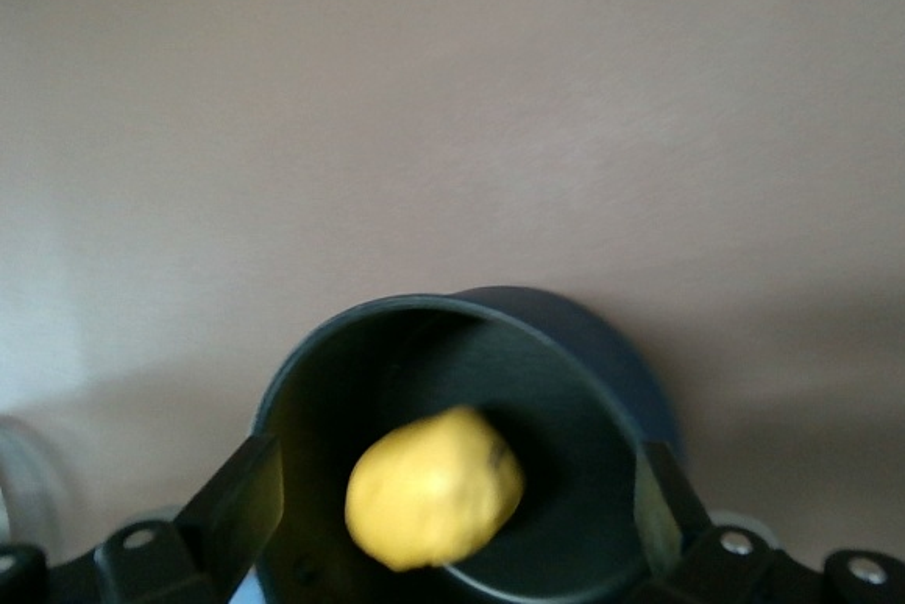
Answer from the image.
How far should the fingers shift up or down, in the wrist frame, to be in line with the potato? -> Down: 2.0 in
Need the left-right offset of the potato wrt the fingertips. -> Left: 0.6 in
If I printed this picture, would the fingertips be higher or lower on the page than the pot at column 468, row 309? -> Lower
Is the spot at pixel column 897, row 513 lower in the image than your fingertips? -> Yes
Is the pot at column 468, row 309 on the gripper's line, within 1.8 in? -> Yes
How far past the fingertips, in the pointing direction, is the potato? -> ~2.8 in
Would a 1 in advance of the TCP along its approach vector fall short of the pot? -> Yes
